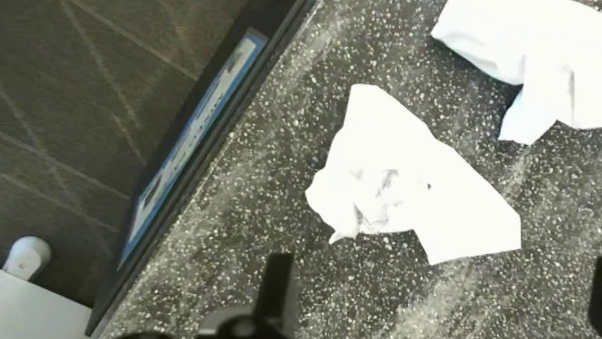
Guess how far point (x=469, y=297) is from the lens. In centimetres, please. A rough figure will do. Just the number.
Answer:
44
What's the distance from my viewpoint to point (x=55, y=171)? In centimetres, please. A rough figure will do. Just the number.
Answer:
120
If I'm looking through this camera, how far away is point (x=334, y=311)? In centimetres, please. A rough figure will do. Just the number.
Answer:
43
I want to know how far point (x=321, y=259) is from the camera. In centimetres, please. A rough figure will do. Just the number.
Answer:
41
